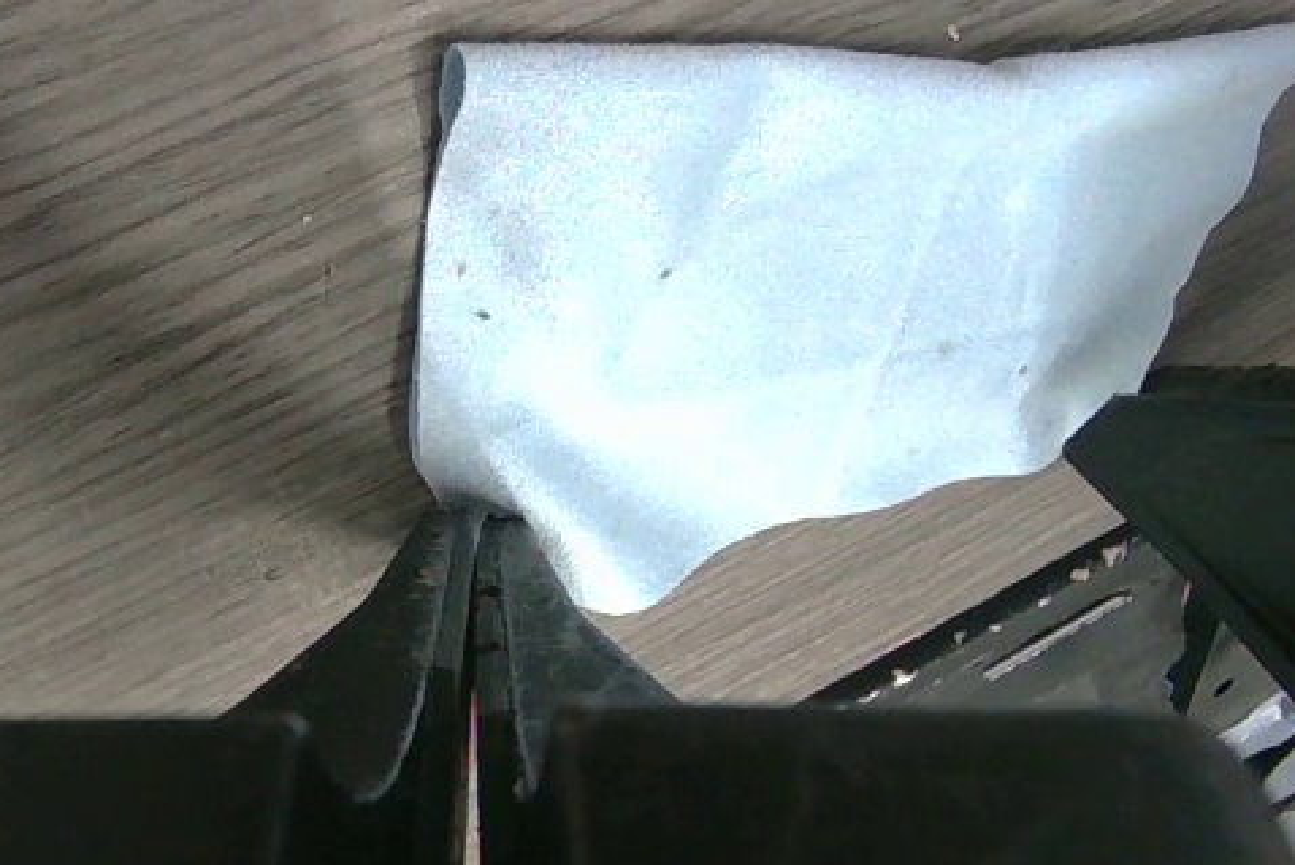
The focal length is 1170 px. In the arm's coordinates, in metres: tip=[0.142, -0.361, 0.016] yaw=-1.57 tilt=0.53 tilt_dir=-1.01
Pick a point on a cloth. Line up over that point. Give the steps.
Cloth: pixel (811, 267)
Going straight down, the gripper lands at: (460, 528)
Gap right in the picture ≈ 0.048 m
Gap up in the picture ≈ 0.029 m
Picture right, in the arm's axes = (cos(yaw), sin(yaw)) = (cos(-1.57), sin(-1.57)) = (0.001, -1.000)
Picture up, in the arm's axes = (-sin(yaw), cos(yaw)) = (1.000, 0.001)
Move = gap right · picture right + gap up · picture up = 0.048 · (0.001, -1.000) + 0.029 · (1.000, 0.001) = (0.029, -0.048) m
New position = tip + move = (0.142, -0.361) + (0.029, -0.048) = (0.171, -0.409) m
Length of the move = √(0.029² + (-0.048)²) = 0.056 m
Lined up before the move (within 0.02 m)? 0.056 ≥ 0.02, so no
